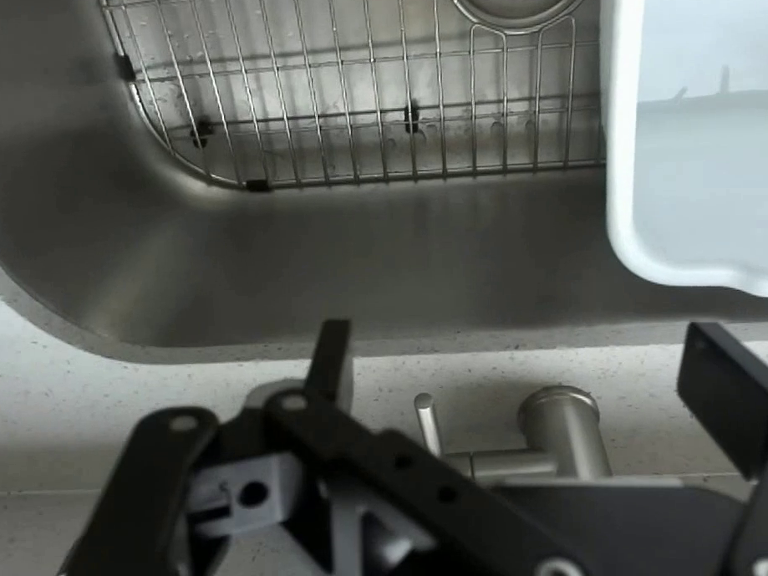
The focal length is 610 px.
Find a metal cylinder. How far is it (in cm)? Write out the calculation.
Pixel: (556, 411)
Edge pixels: (526, 442), (598, 427)
Apparent size = sqrt((598 - 526)^2 + (442 - 427)^2) = 74 px
True size ≈ 4.5 cm
Depth = focal length * true size / apparent size = 610 * 4.5 / 74 = 37.1 cm
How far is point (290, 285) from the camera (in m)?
0.467
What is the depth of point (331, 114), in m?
0.548
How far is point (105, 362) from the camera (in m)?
0.404
